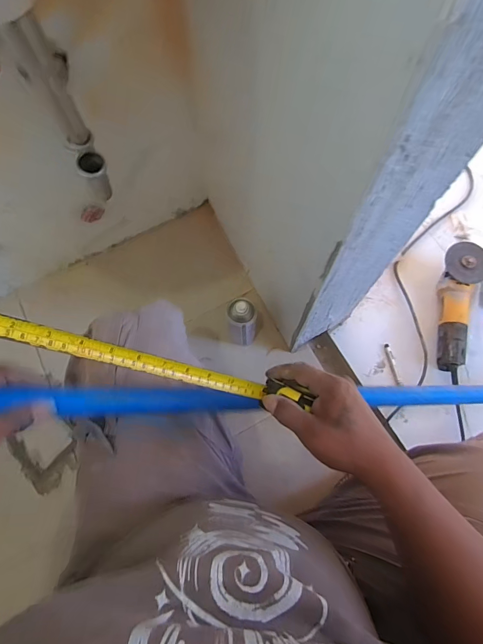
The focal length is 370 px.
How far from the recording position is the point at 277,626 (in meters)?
0.275

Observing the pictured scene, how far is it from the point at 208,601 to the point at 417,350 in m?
0.732

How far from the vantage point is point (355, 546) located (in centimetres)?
44.4

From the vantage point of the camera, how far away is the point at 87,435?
0.453 meters

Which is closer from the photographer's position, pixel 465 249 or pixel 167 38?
pixel 167 38

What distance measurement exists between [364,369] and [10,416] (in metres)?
0.723

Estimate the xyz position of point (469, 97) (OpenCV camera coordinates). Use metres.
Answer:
(0.177, -0.174, 0.291)

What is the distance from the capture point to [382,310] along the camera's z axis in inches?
35.69

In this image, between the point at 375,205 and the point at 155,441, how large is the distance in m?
0.377

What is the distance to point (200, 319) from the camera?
942 mm

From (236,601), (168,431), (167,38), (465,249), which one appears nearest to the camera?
(236,601)

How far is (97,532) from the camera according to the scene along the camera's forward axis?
44.4cm

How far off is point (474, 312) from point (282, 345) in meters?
0.449

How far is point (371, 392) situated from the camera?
2.603 ft

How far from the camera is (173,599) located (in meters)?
0.274

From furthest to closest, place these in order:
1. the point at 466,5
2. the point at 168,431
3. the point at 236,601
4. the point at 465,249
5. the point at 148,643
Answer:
1. the point at 465,249
2. the point at 168,431
3. the point at 236,601
4. the point at 148,643
5. the point at 466,5

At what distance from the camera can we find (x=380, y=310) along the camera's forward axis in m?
0.908

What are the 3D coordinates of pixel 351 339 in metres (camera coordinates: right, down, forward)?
(0.263, 0.043, 0.897)

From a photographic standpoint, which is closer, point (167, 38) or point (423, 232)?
point (167, 38)

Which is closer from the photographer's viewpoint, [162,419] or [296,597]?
[296,597]

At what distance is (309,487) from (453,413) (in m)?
0.353

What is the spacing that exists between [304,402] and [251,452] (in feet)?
1.786

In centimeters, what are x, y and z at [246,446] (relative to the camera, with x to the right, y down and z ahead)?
(1.2, 29.8, 89.1)
